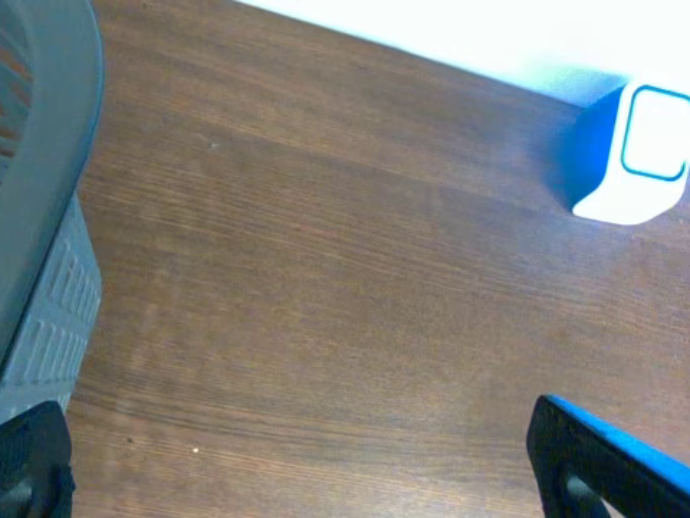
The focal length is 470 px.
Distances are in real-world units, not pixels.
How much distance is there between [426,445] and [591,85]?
41.7cm

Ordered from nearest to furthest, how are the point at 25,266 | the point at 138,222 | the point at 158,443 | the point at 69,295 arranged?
the point at 25,266, the point at 69,295, the point at 158,443, the point at 138,222

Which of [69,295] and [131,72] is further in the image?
[131,72]

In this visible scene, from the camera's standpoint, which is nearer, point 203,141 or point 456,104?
point 203,141

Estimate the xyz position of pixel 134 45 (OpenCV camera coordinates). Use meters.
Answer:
(-0.204, -0.207, 0.434)

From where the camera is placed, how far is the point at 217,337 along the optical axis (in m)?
0.387

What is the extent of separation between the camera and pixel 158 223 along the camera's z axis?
0.398m

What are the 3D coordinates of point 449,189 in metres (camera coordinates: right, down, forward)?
(0.106, -0.072, 0.492)

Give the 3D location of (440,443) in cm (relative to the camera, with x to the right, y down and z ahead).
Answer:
(8.3, 16.3, 41.9)

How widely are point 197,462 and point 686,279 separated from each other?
54.7 cm

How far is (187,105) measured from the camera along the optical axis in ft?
1.424

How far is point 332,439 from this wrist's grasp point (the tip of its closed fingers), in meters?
0.321

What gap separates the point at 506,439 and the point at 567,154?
1.047 feet

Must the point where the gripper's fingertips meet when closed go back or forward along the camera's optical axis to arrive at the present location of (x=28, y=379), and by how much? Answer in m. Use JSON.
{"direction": "forward", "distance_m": 0.100}

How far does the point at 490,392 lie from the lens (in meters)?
0.446

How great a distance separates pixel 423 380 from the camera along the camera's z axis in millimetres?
430

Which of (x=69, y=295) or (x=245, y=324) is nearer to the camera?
(x=69, y=295)

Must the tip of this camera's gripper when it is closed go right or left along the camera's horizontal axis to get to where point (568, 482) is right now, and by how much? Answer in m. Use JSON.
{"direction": "right", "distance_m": 0.048}

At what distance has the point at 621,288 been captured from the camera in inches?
20.51

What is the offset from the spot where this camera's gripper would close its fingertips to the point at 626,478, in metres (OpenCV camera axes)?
(0.050, -0.002, -0.024)

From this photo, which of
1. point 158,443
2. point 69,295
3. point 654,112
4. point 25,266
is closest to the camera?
point 25,266

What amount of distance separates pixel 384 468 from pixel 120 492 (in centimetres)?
21.3

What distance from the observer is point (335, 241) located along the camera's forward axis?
0.442 meters

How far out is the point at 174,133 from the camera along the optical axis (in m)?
0.423

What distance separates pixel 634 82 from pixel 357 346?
1.229 ft

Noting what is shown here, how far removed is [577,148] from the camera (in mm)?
540

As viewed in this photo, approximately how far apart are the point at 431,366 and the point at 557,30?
34.3cm
